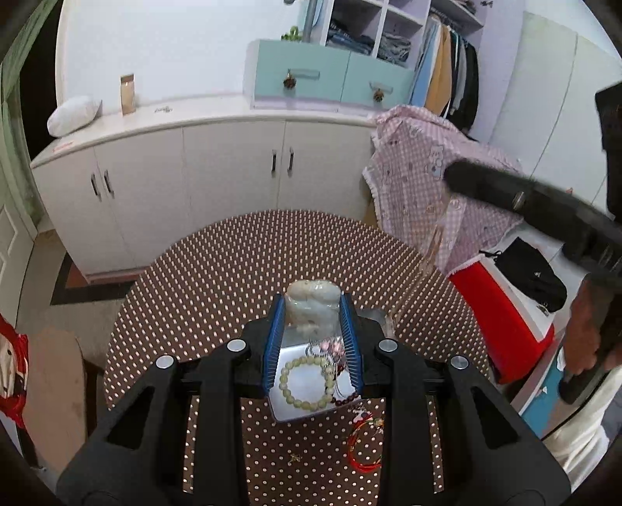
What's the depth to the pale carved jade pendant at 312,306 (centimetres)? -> Looks like 11.9 centimetres.
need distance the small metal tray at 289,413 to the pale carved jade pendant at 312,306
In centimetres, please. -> Best guess: 17.6 centimetres.
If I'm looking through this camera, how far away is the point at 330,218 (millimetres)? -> About 466 millimetres.
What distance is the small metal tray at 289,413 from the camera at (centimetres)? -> Looks like 20.7 centimetres.
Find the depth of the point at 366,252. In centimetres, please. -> It's roughly 41.3 centimetres from the lens.
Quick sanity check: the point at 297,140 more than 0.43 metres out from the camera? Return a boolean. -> true
